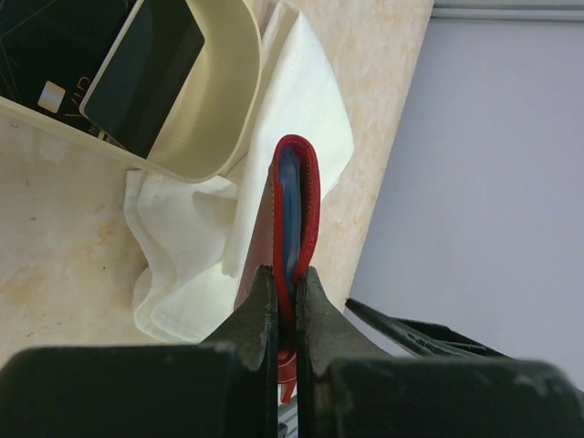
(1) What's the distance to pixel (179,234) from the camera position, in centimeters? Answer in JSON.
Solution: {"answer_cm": 23.8}
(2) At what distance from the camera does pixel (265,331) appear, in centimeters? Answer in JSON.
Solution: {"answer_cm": 8.2}
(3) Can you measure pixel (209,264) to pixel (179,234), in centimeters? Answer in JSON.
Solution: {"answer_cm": 2.9}
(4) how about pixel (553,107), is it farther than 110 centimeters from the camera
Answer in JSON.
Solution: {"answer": false}
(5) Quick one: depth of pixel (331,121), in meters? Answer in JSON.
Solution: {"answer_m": 0.376}
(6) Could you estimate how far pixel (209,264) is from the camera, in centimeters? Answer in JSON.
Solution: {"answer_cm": 25.3}
